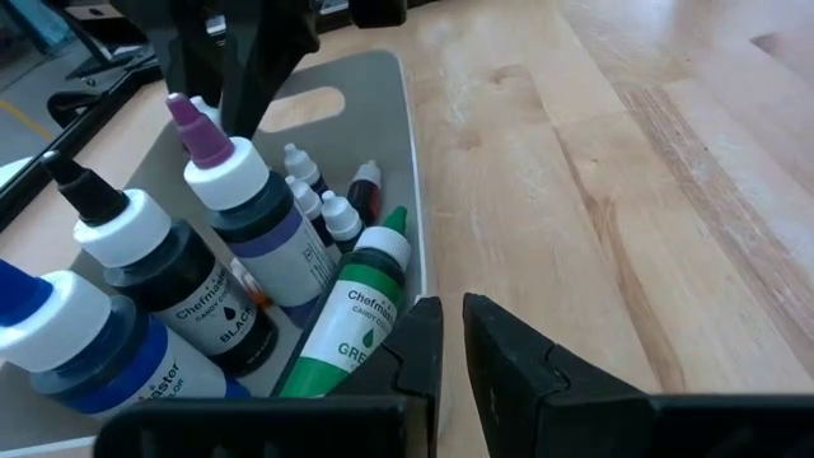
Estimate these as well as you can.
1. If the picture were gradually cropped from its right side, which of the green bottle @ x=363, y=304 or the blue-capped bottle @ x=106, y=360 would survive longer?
The blue-capped bottle
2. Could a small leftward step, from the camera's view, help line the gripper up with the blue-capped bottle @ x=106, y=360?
Yes
